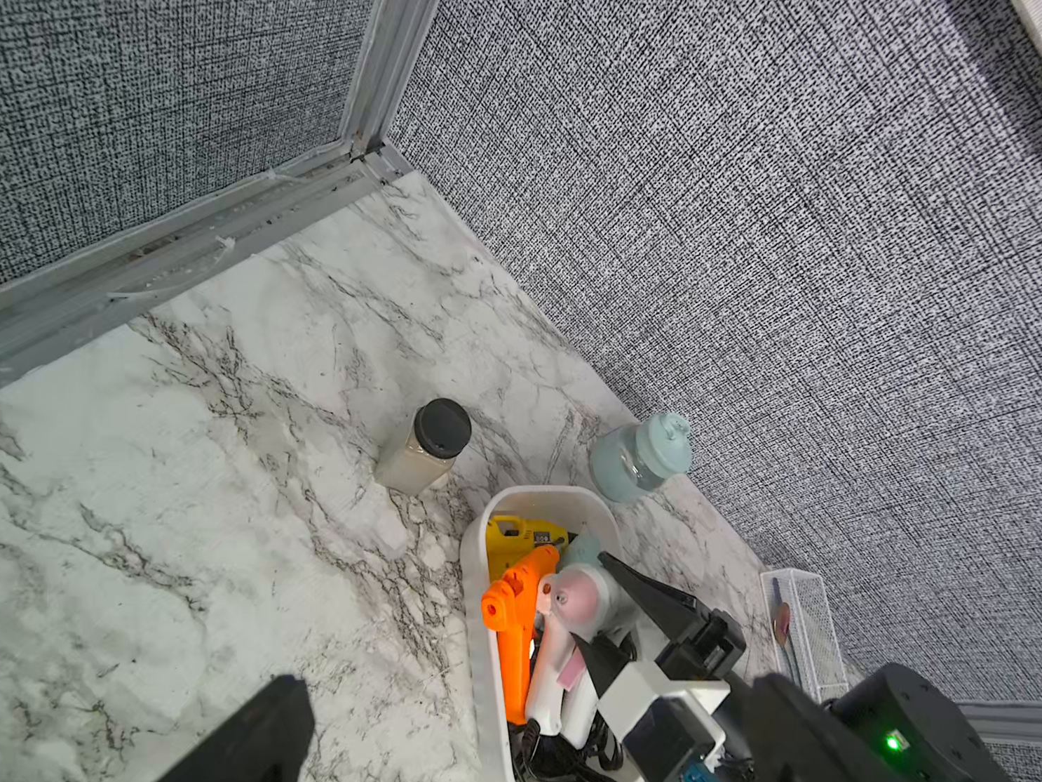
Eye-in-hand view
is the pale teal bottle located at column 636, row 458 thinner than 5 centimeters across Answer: no
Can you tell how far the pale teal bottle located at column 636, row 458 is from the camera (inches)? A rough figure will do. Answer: 20 inches
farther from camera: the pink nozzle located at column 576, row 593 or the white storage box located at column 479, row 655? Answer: the white storage box
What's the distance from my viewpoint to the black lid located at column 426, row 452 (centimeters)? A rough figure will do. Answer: 36 centimeters
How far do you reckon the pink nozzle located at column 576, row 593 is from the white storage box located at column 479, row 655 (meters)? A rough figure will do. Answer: 0.11 meters
